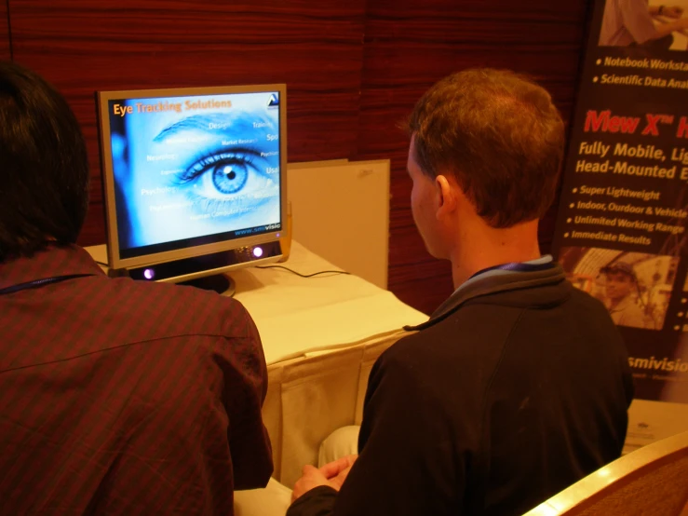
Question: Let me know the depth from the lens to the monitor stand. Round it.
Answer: 2.1 m

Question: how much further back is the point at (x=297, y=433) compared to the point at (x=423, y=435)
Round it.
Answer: 0.5 m

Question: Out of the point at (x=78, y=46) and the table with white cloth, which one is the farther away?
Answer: the point at (x=78, y=46)

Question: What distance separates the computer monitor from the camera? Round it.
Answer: 2.0 m

